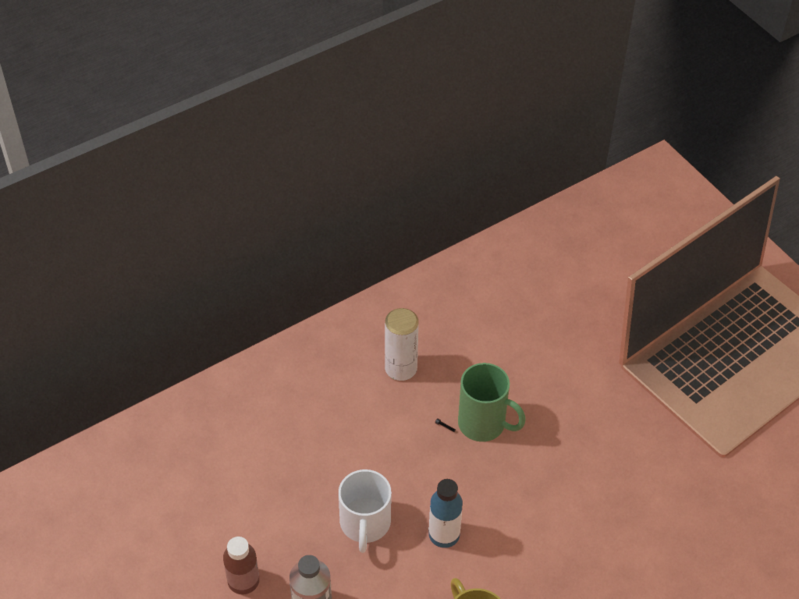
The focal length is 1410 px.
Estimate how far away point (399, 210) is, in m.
2.588
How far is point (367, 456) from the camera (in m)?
2.214
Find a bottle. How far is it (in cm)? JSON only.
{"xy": [310, 579], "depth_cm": 196.5}
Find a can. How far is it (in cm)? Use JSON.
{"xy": [401, 344], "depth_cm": 222.0}
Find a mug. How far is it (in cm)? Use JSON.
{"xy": [485, 414], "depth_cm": 217.2}
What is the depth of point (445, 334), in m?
2.363
